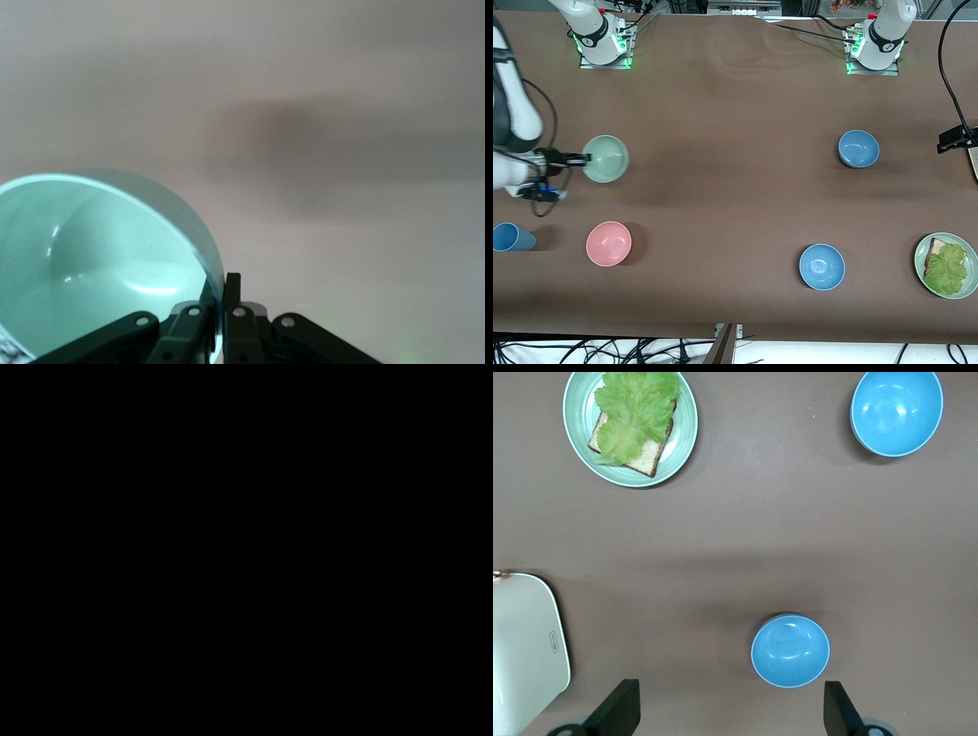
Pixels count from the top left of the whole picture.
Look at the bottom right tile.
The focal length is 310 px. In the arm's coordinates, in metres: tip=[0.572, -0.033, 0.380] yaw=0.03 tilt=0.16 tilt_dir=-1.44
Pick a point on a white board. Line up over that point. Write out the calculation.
White board: pixel (526, 645)
Going straight down, the gripper lands at: (743, 550)
Gap right in the image ~ -0.322 m
Gap up in the image ~ -0.113 m
Image right, in the arm's axes = (cos(yaw), sin(yaw)) = (cos(0.03), sin(0.03)) = (1.000, 0.030)
Image up, in the arm's axes = (-sin(yaw), cos(yaw)) = (-0.030, 1.000)
Move = gap right * image right + gap up * image up = -0.322 * (1.000, 0.030) + (-0.113) * (-0.030, 1.000) = (-0.319, -0.123) m
Goal = tip + move = (0.572, -0.033) + (-0.319, -0.123) = (0.253, -0.156) m
Length of the move = sqrt((-0.319)**2 + (-0.123)**2) = 0.342 m
Already lined up (within 0.02 m)? 0.342 >= 0.02, so no
